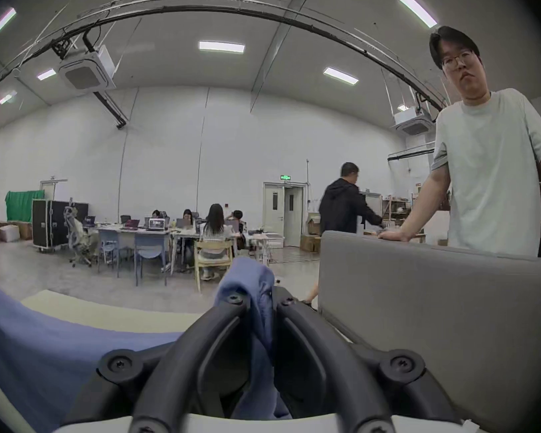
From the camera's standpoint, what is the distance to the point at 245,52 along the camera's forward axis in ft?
12.81

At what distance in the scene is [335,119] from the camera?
6.93 m

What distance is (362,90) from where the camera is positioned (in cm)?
532.8

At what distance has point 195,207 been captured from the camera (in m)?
5.31

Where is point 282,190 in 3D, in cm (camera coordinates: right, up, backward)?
(41.1, 86.4, -631.6)

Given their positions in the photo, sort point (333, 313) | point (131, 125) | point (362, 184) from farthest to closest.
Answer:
point (362, 184) > point (131, 125) > point (333, 313)

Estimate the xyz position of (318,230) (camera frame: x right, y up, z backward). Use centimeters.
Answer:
(153.1, -44.2, -590.9)

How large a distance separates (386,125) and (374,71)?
4.34 meters

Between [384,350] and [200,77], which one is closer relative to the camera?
[384,350]

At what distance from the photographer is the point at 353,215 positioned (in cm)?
178.8

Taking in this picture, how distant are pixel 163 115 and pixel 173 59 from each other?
1863 millimetres

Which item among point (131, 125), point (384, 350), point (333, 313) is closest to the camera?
point (384, 350)

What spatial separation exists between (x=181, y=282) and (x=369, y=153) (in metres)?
8.56

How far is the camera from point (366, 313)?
697mm

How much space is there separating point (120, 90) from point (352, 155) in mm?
9394

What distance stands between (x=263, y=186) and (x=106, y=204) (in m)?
5.14

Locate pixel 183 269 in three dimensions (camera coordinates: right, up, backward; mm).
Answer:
(-1673, -1039, -3328)

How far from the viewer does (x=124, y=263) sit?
10.071ft

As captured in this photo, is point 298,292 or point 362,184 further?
point 362,184

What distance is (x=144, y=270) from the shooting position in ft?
9.60

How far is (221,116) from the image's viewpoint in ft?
18.14

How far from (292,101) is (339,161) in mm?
2946

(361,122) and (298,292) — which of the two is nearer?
(298,292)
